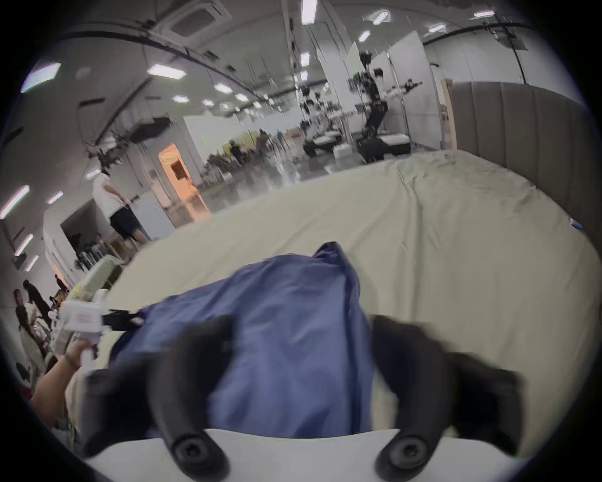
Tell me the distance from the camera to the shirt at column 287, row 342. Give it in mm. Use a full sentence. The z-distance from the camera to the shirt at column 287, row 342 is 190 mm.
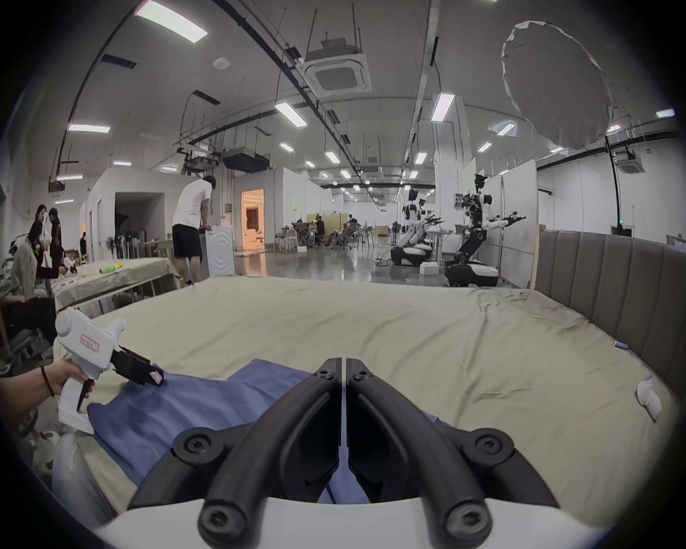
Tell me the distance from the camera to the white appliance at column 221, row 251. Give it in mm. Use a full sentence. The z-distance from the camera to the white appliance at column 221, row 251 is 2676 mm.
